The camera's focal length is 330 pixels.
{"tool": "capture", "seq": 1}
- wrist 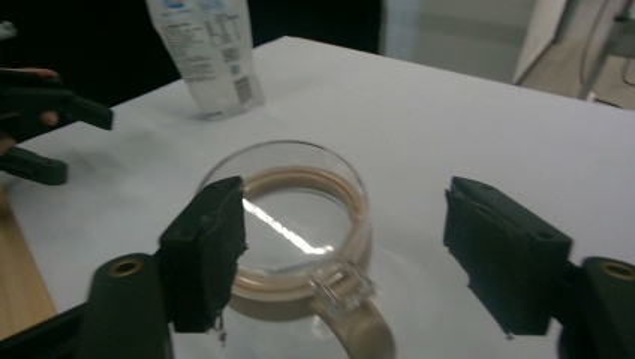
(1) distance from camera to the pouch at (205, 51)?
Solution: It's roughly 36.5 cm from the lens.
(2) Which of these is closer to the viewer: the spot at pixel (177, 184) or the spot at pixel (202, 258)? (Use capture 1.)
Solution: The spot at pixel (202, 258) is nearer.
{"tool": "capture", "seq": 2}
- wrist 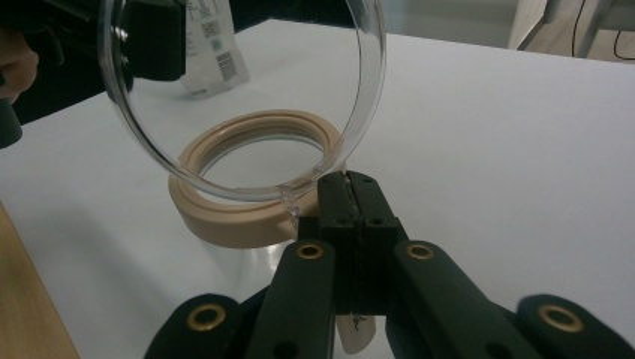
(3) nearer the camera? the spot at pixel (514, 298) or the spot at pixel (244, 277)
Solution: The spot at pixel (514, 298) is nearer.
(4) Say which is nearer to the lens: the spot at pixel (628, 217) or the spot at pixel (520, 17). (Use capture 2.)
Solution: The spot at pixel (628, 217), it seems.
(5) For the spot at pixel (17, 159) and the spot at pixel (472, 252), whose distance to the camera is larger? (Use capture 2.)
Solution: The spot at pixel (17, 159).
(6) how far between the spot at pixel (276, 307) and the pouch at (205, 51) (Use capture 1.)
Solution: That's roughly 32.9 cm.
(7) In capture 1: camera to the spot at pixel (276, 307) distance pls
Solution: It's roughly 12.2 cm from the lens.
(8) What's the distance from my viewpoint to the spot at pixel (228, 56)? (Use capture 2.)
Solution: I'd estimate 39.5 cm.
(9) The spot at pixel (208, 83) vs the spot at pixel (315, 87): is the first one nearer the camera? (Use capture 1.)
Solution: Yes
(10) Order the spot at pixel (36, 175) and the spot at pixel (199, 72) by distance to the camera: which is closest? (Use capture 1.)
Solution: the spot at pixel (36, 175)
